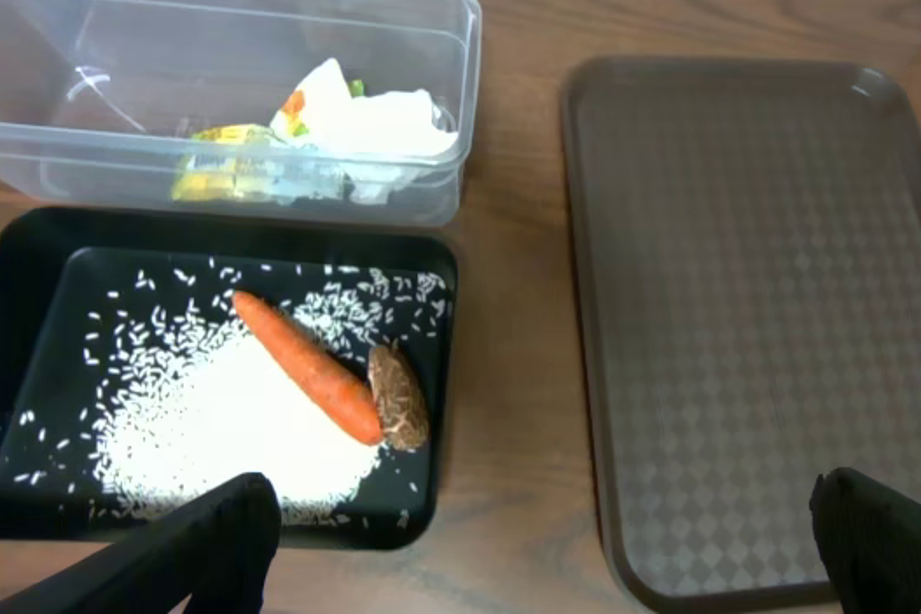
If x were measured leftward from the right edge, which of the black tray at (x=72, y=252) and the image centre would have the higher x, the centre or the object?
1: the centre
2: the object
-> 2: the object
Someone sees this photo directly on a screen. Which half, right or left, should they look at to find the part of the black tray at (x=72, y=252)?
1: right
2: left
-> 2: left
